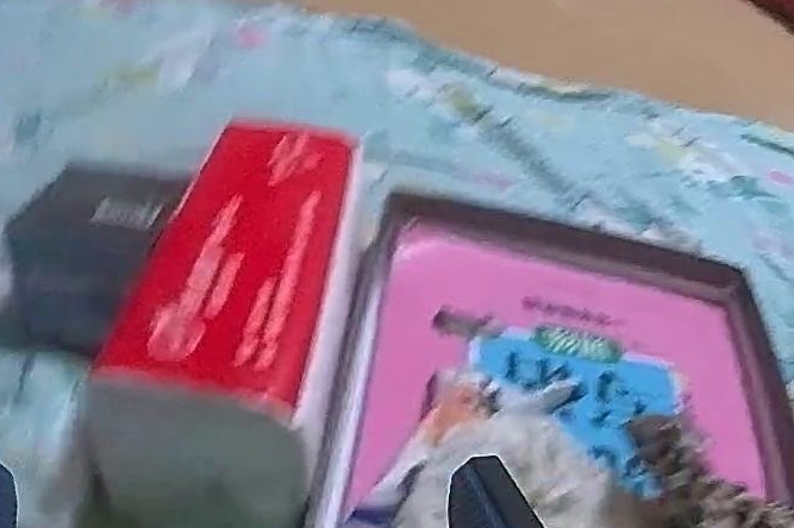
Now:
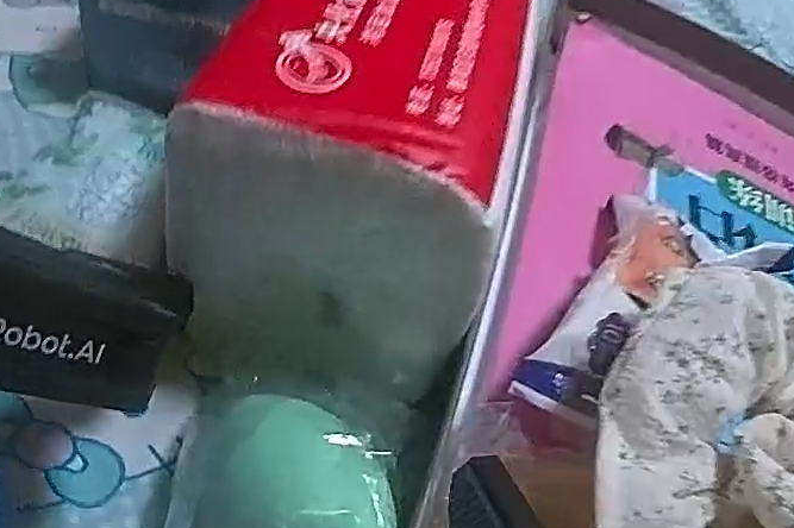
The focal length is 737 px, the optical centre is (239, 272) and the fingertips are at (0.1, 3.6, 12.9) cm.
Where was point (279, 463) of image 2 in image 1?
out of view
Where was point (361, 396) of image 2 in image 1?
out of view
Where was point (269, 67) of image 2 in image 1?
[144, 345]
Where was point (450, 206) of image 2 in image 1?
[269, 421]
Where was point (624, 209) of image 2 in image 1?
[440, 381]
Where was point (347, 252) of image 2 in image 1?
[218, 453]
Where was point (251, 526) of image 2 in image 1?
out of view
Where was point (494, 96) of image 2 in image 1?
[301, 336]
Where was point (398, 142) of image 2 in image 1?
[230, 387]
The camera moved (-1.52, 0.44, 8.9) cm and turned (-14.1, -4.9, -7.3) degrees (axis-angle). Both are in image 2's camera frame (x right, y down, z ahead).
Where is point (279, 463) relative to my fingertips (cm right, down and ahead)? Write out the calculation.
In image 1: out of view, so can't triangulate
Depth by eye: about 16.1 cm
Right of the camera = (x - centre x) * depth / focal length = (279 - 239) * 16.1 / 737 = 0.9 cm
Down from the camera = (y - centre y) * depth / focal length = (463 - 272) * 16.1 / 737 = 4.2 cm
From the fingertips = (right, down, depth) - fingertips = (0.9, 4.2, 16.1) - (0.1, 3.6, 12.9) = (0.8, 0.6, 3.2) cm
Between the fingers? no
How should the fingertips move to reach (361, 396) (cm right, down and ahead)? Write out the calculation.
In image 1: out of view, so can't triangulate
Depth by eye: about 17.8 cm
Right of the camera = (x - centre x) * depth / focal length = (361 - 239) * 17.8 / 737 = 2.9 cm
Down from the camera = (y - centre y) * depth / focal length = (396 - 272) * 17.8 / 737 = 3.0 cm
From the fingertips = (right, down, depth) - fingertips = (2.9, 3.0, 17.8) - (0.1, 3.6, 12.9) = (2.8, -0.6, 4.9) cm
Between the fingers? no
